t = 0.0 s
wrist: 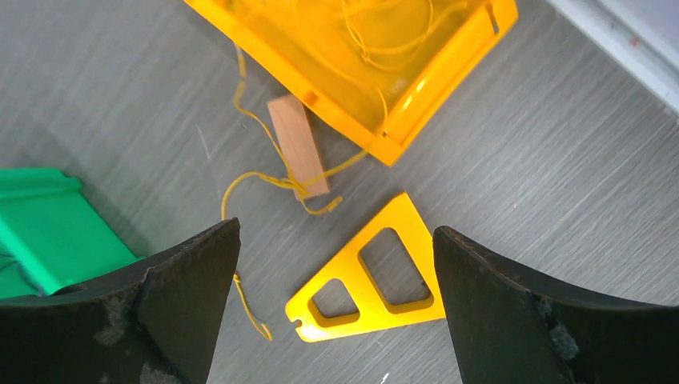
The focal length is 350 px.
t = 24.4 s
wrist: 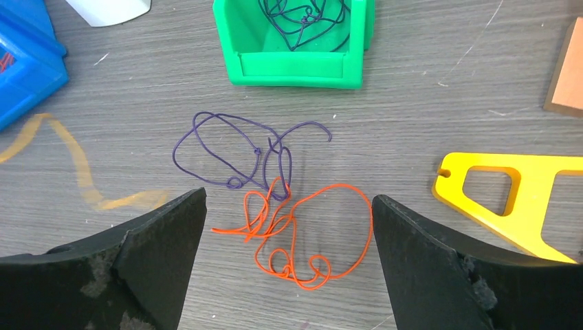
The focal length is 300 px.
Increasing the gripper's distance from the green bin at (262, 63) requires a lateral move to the right.
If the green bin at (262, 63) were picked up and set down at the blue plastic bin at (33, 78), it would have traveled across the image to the left.
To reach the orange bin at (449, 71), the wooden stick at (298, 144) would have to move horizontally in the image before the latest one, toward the right.
